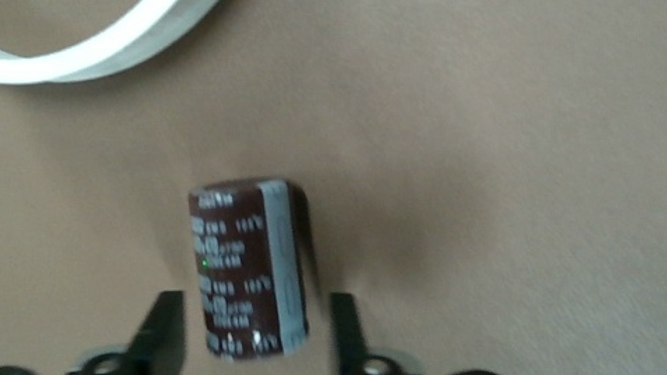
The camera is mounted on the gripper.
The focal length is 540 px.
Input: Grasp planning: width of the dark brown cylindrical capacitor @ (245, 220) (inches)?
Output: 1.1 inches.
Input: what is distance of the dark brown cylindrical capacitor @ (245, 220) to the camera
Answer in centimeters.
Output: 14.3 centimeters.
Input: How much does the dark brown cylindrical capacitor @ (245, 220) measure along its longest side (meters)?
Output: 0.047 meters.
